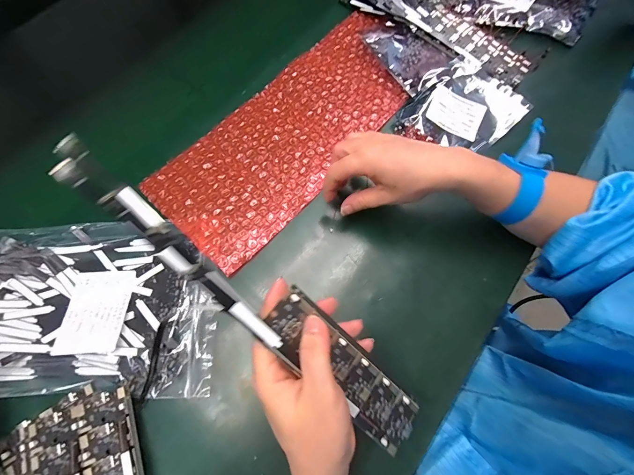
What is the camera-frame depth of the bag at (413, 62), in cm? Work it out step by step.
Edges: (367, 30), (418, 92)
Physical size across the view ≈ 9.5 cm
Apparent size = √((418 − 367)² + (92 − 30)²) = 80 px
Focal length ≈ 300 px
Depth = focal length × physical size ÷ apparent size = 300 × 9.5 ÷ 80 = 35.6 cm
